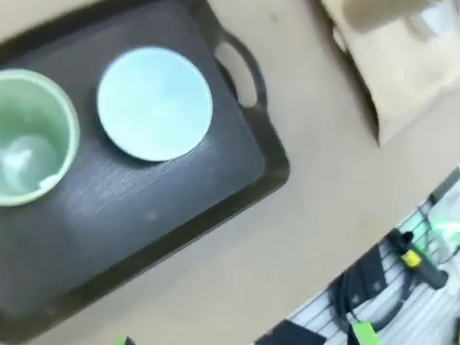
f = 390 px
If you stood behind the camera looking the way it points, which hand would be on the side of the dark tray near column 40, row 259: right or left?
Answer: left
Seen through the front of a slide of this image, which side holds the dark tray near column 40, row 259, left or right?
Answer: left
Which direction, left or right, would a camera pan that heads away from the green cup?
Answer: right
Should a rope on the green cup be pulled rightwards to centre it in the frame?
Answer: yes
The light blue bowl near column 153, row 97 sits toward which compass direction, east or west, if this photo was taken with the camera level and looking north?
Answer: west
